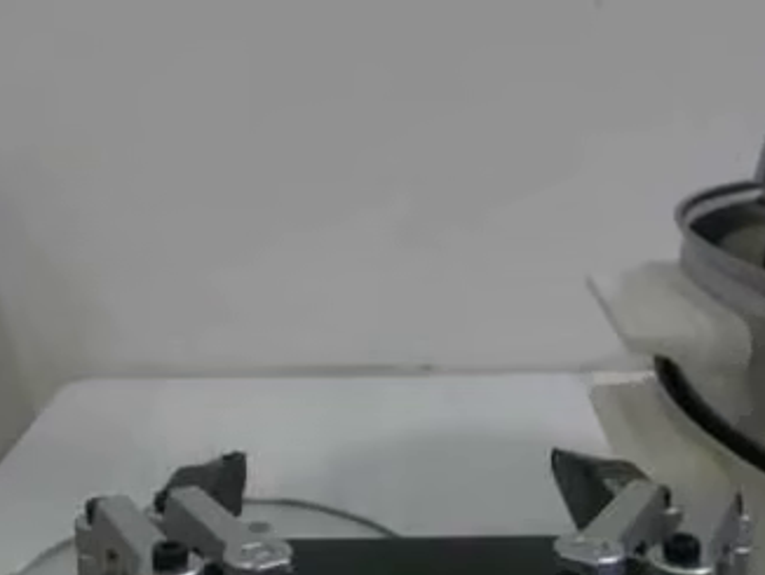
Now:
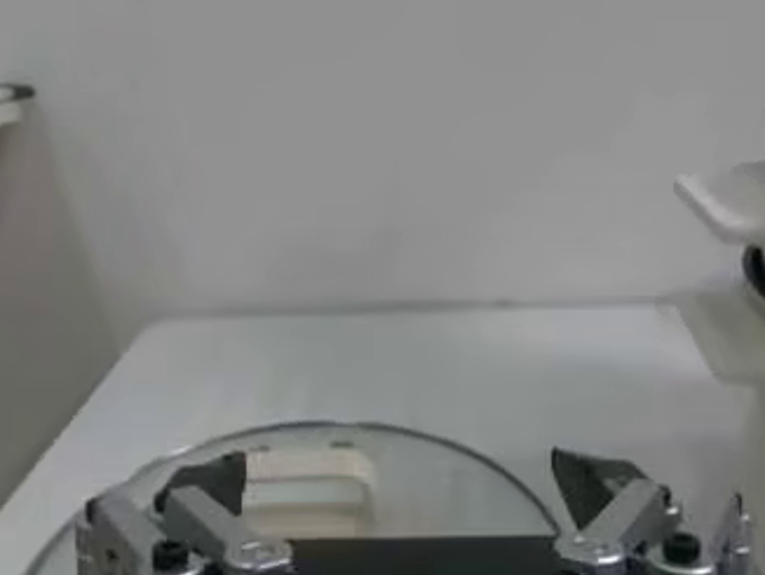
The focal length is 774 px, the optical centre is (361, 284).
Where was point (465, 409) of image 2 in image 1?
[386, 483]
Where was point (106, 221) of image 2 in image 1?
[22, 278]
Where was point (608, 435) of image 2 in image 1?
[526, 512]
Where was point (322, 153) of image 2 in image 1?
[248, 216]
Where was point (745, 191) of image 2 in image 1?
[653, 295]
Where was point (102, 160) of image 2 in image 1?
[19, 216]
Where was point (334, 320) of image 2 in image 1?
[257, 384]
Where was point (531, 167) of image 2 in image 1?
[455, 236]
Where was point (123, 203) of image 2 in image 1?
[40, 260]
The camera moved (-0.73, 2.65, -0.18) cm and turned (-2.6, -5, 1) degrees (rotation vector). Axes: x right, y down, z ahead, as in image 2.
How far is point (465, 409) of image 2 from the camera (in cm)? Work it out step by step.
Same point in image 1: (386, 483)
Lens distortion: small
Without the rotation = (386, 483) rotated by (2.6, 5, -1) degrees = (457, 446)
Parallax in y = 446 - 409 = 37 px
Pixels from centre = 446 - 284 = 162 px
Depth = (focal length · move down - pixels from centre · move ahead) / parallax = (774 · 2.65 - 162 · (-0.18)) / 37 = (2051.1 - (-29.16)) / 37 = 2080.26 / 37 = 56.2 cm
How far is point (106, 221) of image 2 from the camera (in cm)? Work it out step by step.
Same point in image 1: (22, 278)
Lens distortion: small
Without the rotation = (22, 278) rotated by (2.6, 5, -1) degrees = (99, 249)
Parallax in y = 249 - 221 = 28 px
Pixels from centre = 249 - 284 = -35 px
Depth = (focal length · move down - pixels from centre · move ahead) / parallax = (774 · 2.65 - (-35) · (-0.18)) / 28 = (2051.1 - 6.3) / 28 = 2044.8 / 28 = 73.0 cm
